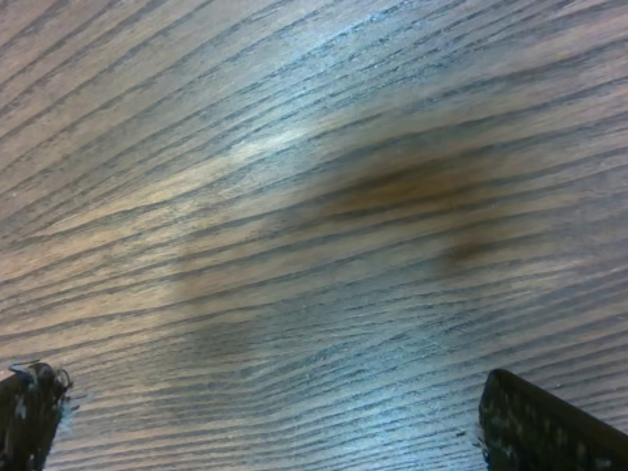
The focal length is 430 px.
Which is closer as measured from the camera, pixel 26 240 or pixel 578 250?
pixel 578 250

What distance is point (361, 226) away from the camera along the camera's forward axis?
135mm

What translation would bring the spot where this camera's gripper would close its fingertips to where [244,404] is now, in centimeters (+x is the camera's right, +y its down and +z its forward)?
(-1.8, 2.8, 6.1)

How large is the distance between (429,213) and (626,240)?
0.176 ft

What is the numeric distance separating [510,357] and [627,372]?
0.032 m

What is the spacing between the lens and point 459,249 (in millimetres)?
133

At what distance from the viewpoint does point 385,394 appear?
0.483 feet

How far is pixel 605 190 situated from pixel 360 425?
0.106m

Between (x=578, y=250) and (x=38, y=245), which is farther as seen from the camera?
(x=38, y=245)

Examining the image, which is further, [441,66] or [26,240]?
[26,240]

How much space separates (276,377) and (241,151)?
0.080m

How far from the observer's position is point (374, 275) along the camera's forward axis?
0.138 meters

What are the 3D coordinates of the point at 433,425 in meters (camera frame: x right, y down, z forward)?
(0.040, 0.065, 0.147)

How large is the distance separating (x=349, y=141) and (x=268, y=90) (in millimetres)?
29

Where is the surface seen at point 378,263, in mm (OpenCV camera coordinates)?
(20, 9, 137)

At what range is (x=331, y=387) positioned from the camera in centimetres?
14.9

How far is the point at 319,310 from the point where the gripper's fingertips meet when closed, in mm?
51

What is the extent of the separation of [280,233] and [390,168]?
40 millimetres

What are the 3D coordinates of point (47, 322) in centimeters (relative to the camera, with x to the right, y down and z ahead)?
(-10.6, 3.5, 15.9)

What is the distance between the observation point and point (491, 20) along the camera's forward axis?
11.8 centimetres

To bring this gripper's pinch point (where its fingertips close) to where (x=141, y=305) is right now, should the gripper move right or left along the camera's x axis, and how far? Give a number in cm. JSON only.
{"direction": "left", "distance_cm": 5.5}

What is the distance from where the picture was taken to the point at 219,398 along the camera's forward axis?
6.16 inches

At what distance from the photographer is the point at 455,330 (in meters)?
0.139

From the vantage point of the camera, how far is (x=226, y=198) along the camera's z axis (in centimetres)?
13.9

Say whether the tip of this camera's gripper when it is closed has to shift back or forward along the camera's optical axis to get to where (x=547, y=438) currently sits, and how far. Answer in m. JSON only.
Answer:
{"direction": "back", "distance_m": 0.018}

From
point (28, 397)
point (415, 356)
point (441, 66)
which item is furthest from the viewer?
point (415, 356)

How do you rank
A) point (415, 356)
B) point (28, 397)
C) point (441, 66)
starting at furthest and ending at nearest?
point (415, 356) → point (441, 66) → point (28, 397)
